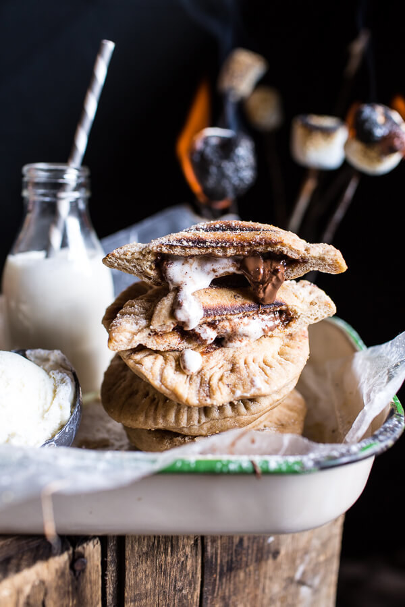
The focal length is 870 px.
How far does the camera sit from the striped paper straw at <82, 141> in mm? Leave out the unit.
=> 441
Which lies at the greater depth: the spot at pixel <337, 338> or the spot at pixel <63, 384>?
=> spot at pixel <337, 338>
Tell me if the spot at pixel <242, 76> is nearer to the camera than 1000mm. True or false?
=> true
